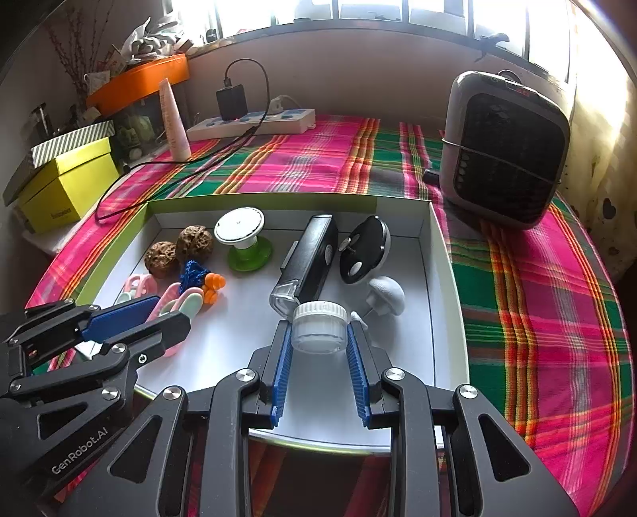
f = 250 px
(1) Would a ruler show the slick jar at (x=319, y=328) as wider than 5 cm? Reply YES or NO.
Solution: NO
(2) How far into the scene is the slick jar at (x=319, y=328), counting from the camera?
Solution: Approximately 4.2 in
